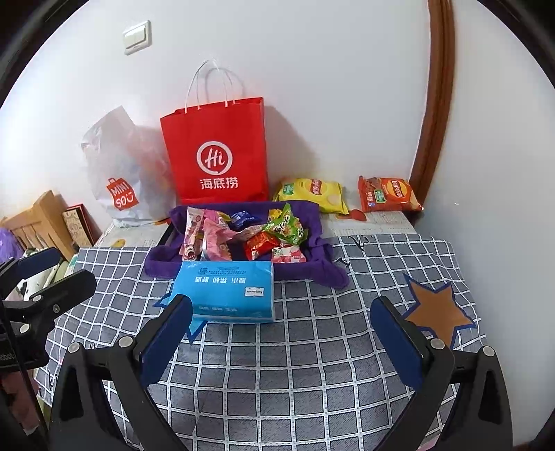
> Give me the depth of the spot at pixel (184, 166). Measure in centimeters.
Its depth is about 44.8 centimeters.
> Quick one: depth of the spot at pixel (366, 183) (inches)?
The depth is 22.2 inches.
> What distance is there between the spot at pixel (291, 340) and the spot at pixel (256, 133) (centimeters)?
Approximately 38.5 centimeters.
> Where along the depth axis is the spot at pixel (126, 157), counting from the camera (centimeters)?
37.0 centimeters.
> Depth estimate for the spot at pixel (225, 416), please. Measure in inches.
It's about 7.5 inches away.
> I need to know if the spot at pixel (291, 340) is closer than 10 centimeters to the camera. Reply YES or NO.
NO
